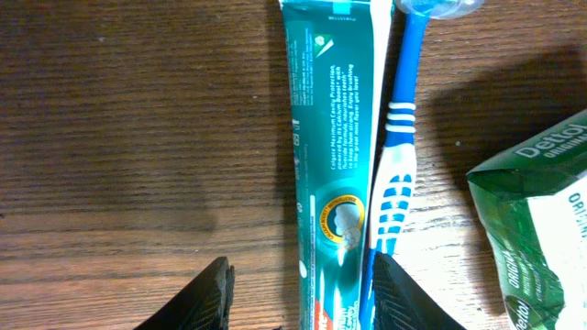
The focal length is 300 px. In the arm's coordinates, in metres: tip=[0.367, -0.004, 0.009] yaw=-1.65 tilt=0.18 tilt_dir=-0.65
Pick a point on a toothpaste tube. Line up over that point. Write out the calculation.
Toothpaste tube: pixel (337, 30)
Going straight down, the gripper lands at: (285, 242)
Gap right in the image ≈ 0.013 m
Gap up in the image ≈ 0.072 m
Image right, in the arm's axes = (cos(yaw), sin(yaw)) = (cos(-1.65), sin(-1.65)) = (-0.079, -0.997)
Image up, in the arm's axes = (-sin(yaw), cos(yaw)) = (0.997, -0.079)
Move = gap right × image right + gap up × image up = 0.013 × (-0.079, -0.997) + 0.072 × (0.997, -0.079) = (0.071, -0.019) m
Target = tip + move = (0.367, -0.004) + (0.071, -0.019) = (0.438, -0.023) m
Distance to move = √(0.071² + (-0.019)²) = 0.073 m
Lined up to begin with (within 0.02 m)? 0.073 ≥ 0.02, so no
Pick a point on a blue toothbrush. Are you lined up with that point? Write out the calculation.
Blue toothbrush: pixel (396, 170)
Going straight down, the gripper lands at: (285, 242)
Gap right in the image ≈ 0.035 m
Gap up in the image ≈ 0.031 m
Image right, in the arm's axes = (cos(yaw), sin(yaw)) = (cos(-1.65), sin(-1.65)) = (-0.079, -0.997)
Image up, in the arm's axes = (-sin(yaw), cos(yaw)) = (0.997, -0.079)
Move = gap right × image right + gap up × image up = 0.035 × (-0.079, -0.997) + 0.031 × (0.997, -0.079) = (0.028, -0.037) m
Target = tip + move = (0.367, -0.004) + (0.028, -0.037) = (0.395, -0.041) m
Distance to move = √(0.028² + (-0.037)²) = 0.046 m
Lined up (within 0.02 m)? 0.046 ≥ 0.02, so no
